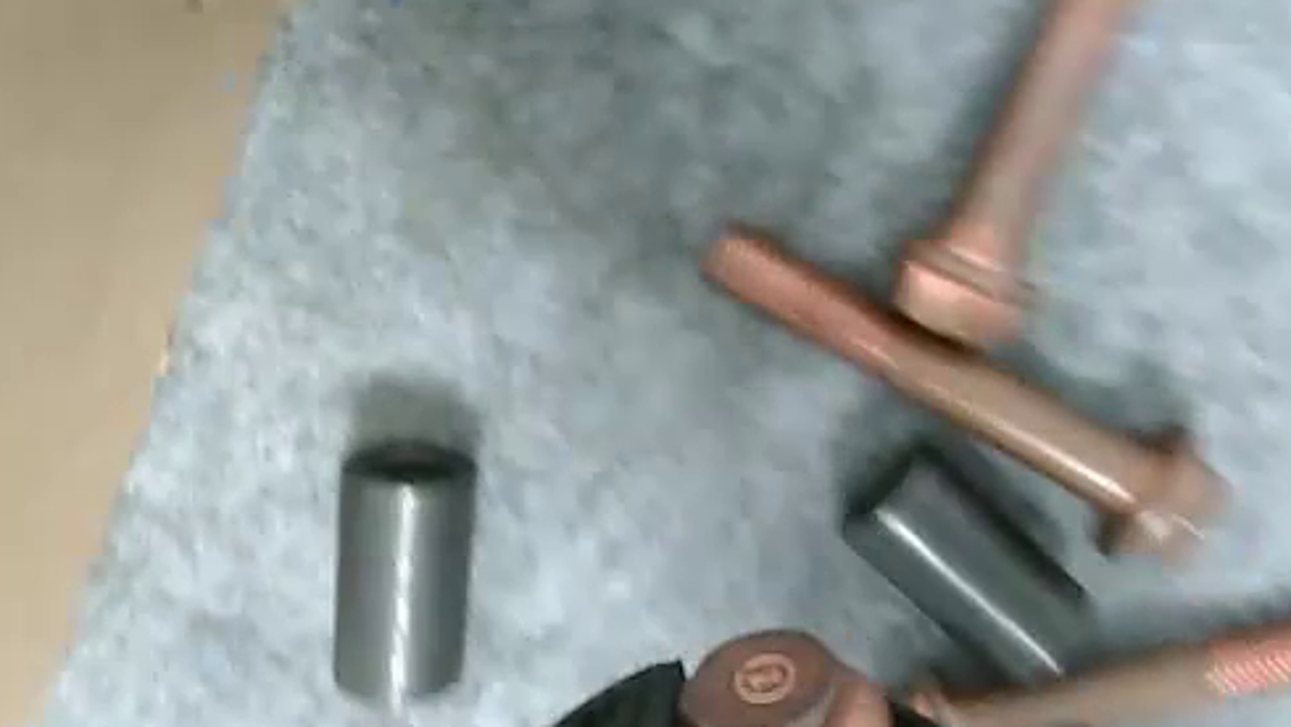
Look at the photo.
> Moving the black sleeve seen at 962,562 which way, right or left, would make it more off-centre in the picture?
right
> In a left-right mirrored copy of this photo, which side shows the grey sleeve seen at 407,567, right or left?
right
> Poking the grey sleeve seen at 407,567 so it drifts toward the black sleeve seen at 962,562: left or right side, as the camera sees it?
left
